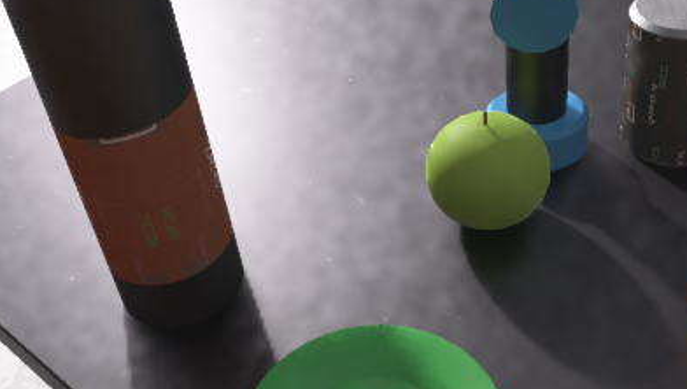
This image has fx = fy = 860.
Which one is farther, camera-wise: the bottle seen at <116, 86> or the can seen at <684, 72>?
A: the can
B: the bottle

A

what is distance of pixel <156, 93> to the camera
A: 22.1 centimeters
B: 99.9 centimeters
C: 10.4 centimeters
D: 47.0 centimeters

D

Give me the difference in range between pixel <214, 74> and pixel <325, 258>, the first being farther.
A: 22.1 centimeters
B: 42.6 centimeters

A

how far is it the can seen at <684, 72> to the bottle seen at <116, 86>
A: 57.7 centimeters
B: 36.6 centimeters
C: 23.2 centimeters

B

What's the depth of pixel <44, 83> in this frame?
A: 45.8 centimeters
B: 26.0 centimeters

A

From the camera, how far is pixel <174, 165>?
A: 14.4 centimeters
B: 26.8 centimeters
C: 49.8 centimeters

C

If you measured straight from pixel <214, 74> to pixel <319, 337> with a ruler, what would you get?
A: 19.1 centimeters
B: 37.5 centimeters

B

